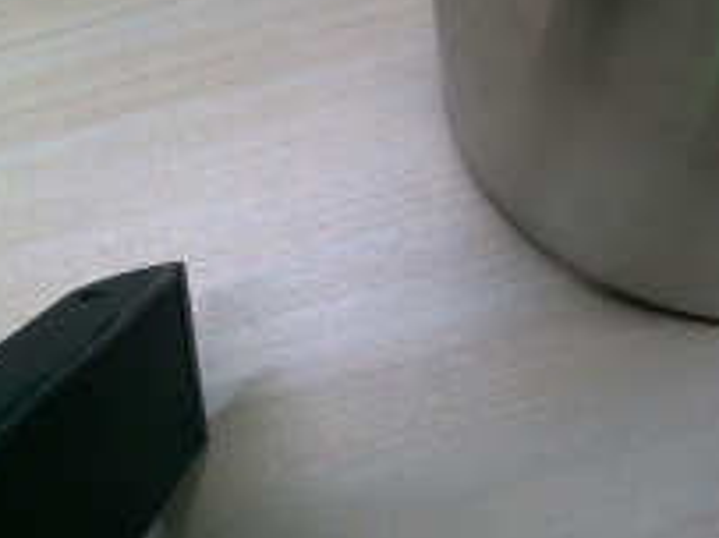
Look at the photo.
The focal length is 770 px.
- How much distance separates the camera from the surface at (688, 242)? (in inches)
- 3.2 inches
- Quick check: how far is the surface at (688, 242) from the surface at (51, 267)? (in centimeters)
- 8.6 centimeters
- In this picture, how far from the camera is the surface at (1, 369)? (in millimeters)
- 68 millimeters
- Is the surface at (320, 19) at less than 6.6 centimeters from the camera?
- No
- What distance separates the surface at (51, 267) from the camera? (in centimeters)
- 11.6 centimeters
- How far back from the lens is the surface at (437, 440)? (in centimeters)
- 9.6 centimeters
